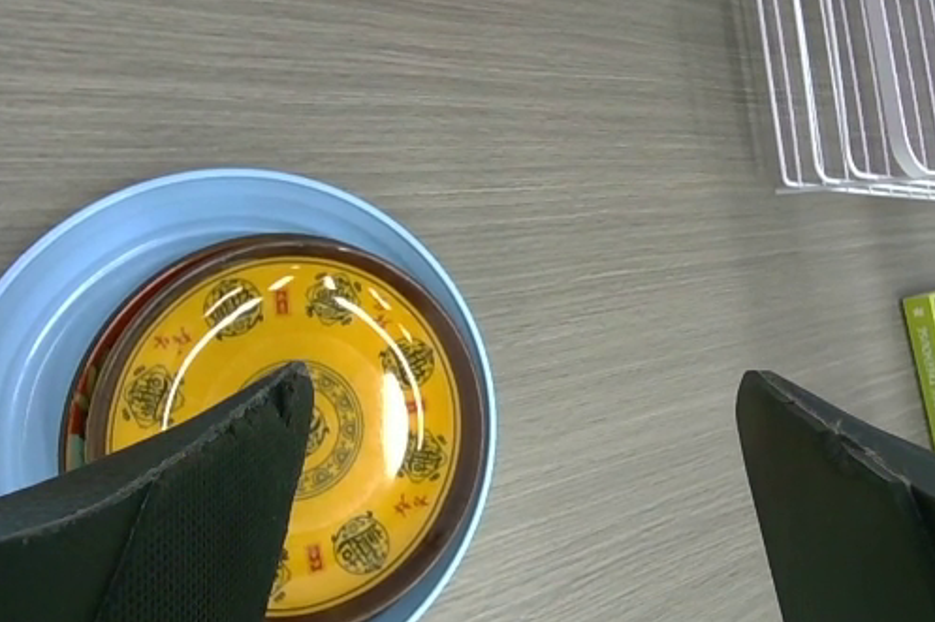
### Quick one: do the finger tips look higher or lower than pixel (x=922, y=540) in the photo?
Higher.

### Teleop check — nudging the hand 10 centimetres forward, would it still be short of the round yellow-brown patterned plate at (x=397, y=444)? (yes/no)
No.

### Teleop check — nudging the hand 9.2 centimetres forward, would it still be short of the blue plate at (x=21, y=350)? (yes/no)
No.

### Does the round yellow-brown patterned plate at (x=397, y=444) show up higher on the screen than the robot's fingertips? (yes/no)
No.

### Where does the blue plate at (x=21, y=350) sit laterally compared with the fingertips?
Left 17.2 centimetres.

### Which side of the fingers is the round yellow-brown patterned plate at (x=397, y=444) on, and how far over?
Left 6.0 centimetres.

